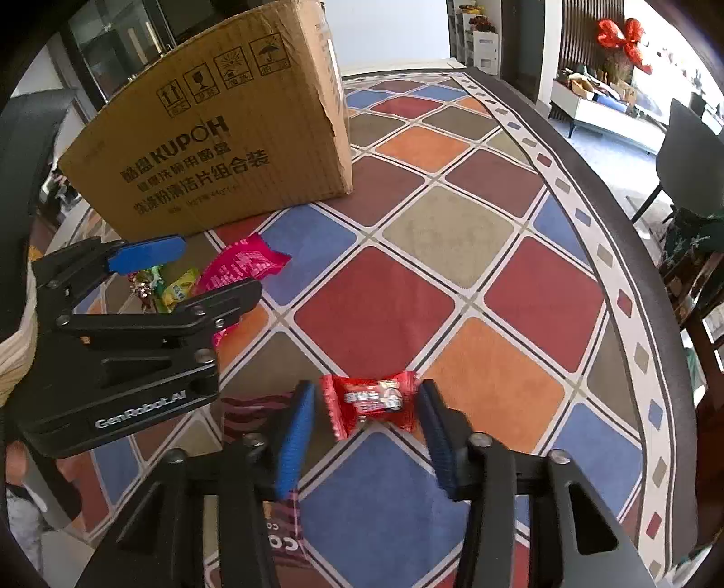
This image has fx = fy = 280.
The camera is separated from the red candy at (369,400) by 11.0 cm.
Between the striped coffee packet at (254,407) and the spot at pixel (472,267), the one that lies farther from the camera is the spot at pixel (472,267).
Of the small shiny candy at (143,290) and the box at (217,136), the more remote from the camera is the small shiny candy.
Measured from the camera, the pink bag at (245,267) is 14.1 cm away.
